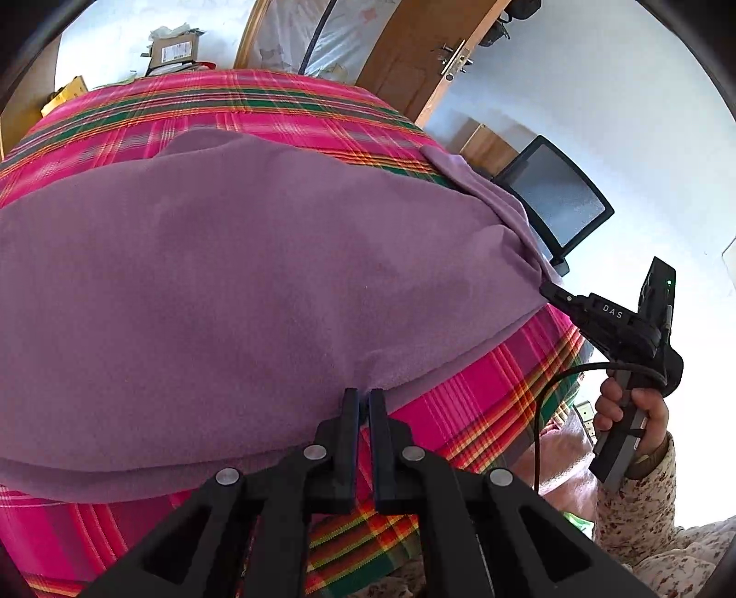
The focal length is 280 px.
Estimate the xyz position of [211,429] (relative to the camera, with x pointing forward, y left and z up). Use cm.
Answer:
(9.6, 6.3, -4.4)

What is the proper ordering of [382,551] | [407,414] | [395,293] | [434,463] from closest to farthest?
[434,463] → [382,551] → [407,414] → [395,293]

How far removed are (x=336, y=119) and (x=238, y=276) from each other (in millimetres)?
320

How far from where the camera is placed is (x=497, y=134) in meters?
0.981

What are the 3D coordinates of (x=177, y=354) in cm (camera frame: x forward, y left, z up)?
(10.2, 8.2, -1.4)

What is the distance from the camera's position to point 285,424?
11.2 centimetres

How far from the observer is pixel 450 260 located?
214mm

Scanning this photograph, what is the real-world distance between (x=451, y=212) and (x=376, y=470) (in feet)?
0.830

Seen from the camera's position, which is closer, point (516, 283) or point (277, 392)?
point (277, 392)

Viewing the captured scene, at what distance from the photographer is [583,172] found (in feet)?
2.312

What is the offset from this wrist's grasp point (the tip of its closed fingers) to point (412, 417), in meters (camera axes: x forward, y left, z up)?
(0.012, -0.025, -0.016)

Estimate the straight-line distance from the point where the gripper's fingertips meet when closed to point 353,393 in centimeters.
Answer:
1.6

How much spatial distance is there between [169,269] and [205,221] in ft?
0.122

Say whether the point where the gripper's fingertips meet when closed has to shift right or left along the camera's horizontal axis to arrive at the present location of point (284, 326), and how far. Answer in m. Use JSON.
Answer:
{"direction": "left", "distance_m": 0.038}

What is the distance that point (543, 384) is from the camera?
203 millimetres

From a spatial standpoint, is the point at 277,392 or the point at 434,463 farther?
the point at 277,392

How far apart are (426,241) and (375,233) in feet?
0.158

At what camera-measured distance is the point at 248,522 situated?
58 mm

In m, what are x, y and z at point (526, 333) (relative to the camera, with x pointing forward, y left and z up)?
(0.225, -0.145, -0.011)

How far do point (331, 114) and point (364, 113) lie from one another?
0.286 ft

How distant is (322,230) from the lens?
0.167 meters

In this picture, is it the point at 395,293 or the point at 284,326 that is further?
the point at 395,293

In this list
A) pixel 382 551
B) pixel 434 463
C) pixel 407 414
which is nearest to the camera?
pixel 434 463

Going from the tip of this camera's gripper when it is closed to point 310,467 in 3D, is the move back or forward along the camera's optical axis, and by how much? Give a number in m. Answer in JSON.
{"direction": "back", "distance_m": 0.061}

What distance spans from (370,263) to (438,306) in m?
0.053

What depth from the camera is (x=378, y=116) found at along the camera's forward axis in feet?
1.316

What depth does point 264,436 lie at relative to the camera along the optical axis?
106 millimetres
